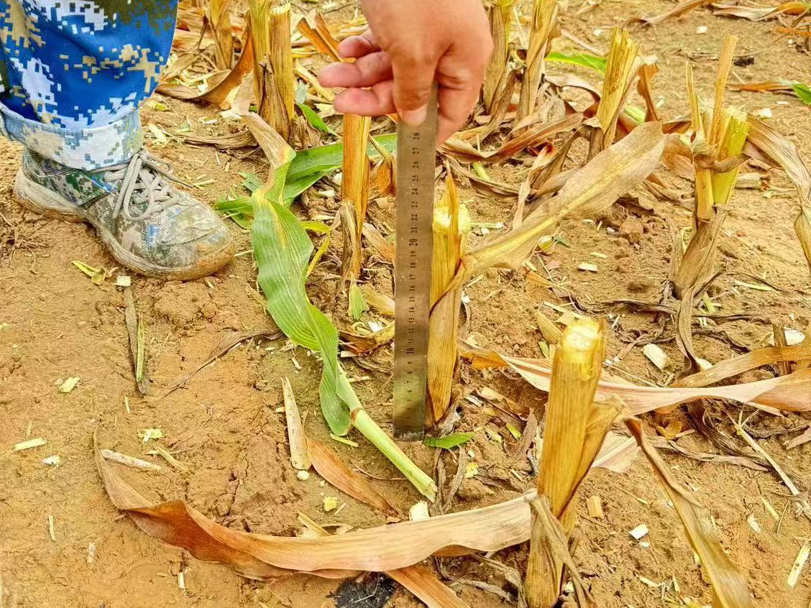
(1) Is the steel measuring ruler's width under 3.7 cm?
Solution: Yep
(2) Do you know how wide the worn sneaker at pixel 130,214 is? (in cm)
Solution: 9.4 cm wide.
